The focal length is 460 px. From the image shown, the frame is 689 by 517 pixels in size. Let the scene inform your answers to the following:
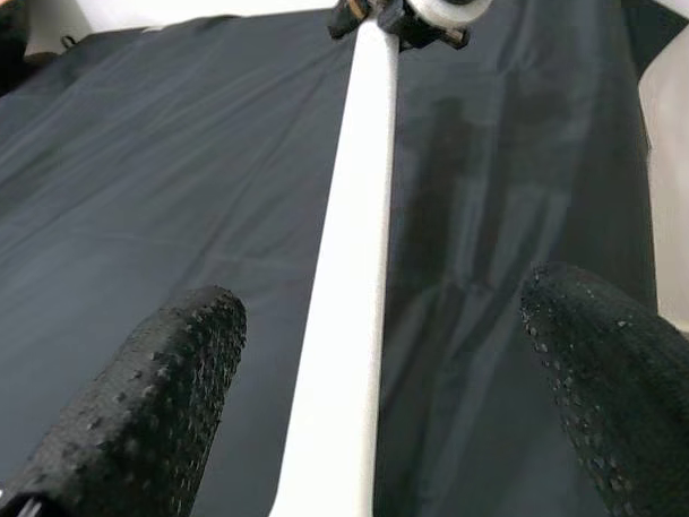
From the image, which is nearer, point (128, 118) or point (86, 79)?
point (128, 118)

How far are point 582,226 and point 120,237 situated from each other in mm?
335

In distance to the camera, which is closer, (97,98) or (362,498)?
(362,498)

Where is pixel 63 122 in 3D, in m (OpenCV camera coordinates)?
(-0.343, -0.166, 0.566)

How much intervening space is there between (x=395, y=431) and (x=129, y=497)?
0.170 metres

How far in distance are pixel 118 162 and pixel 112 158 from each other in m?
0.013

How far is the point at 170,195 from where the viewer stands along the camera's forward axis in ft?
1.295

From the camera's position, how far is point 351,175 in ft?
0.863

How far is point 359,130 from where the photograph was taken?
28.5 cm

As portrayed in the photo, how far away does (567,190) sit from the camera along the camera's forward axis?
0.288 m

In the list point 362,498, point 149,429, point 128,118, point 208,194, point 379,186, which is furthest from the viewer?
point 128,118

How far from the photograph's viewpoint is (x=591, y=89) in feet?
1.164

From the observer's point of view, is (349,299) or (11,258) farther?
(11,258)

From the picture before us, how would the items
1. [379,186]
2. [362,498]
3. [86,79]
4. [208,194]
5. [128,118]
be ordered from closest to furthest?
[362,498] < [379,186] < [208,194] < [128,118] < [86,79]

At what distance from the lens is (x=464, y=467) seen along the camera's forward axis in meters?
0.193

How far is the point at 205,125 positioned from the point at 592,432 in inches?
18.29

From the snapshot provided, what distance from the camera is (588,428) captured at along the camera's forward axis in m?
0.076

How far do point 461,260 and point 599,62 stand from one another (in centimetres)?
24.2

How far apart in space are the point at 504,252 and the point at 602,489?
205 mm

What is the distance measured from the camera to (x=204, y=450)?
0.253 feet

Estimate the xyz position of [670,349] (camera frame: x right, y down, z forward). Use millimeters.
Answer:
(47, 13, 65)

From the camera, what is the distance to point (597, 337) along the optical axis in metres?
0.074

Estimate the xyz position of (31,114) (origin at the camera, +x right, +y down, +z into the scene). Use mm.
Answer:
(-413, -189, 612)
